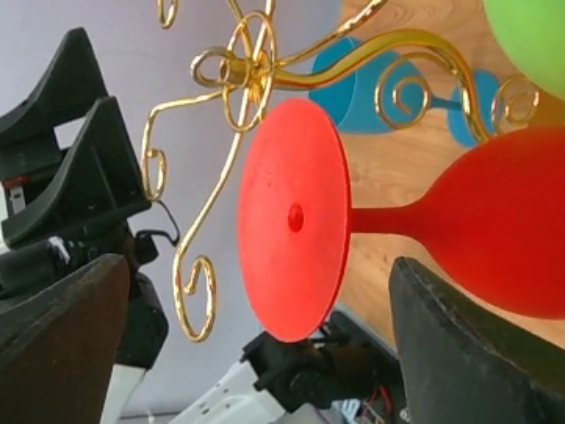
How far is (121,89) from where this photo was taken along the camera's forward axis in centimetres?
82.2

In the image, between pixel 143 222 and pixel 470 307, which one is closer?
pixel 470 307

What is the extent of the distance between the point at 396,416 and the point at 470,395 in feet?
2.079

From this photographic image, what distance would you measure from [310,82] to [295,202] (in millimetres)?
124

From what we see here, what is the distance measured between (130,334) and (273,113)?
0.393 m

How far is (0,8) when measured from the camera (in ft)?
2.404

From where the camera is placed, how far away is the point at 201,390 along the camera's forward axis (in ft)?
3.326

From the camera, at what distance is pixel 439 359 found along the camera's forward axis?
105 millimetres

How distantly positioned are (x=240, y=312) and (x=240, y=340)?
5.1 centimetres

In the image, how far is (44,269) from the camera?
1.605ft

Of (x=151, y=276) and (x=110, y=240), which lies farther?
(x=151, y=276)

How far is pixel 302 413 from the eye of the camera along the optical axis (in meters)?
0.880

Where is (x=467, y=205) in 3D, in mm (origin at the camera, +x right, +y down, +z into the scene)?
(65, -2, 213)

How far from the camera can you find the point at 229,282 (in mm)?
979

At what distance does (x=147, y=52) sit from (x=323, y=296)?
0.723 meters

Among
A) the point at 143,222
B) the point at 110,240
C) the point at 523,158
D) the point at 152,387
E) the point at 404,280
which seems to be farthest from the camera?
the point at 152,387

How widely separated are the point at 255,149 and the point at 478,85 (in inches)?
17.40

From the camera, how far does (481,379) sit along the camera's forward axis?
0.276 feet

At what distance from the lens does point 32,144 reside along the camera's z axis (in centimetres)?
47.7

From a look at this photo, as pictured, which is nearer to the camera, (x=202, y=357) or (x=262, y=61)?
(x=262, y=61)

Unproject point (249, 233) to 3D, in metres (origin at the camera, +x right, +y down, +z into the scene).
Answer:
(-0.011, 0.007, 0.210)

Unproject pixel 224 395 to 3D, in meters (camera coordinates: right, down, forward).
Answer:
(-0.062, 0.196, 0.659)

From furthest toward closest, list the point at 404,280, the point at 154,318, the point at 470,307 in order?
the point at 154,318
the point at 404,280
the point at 470,307
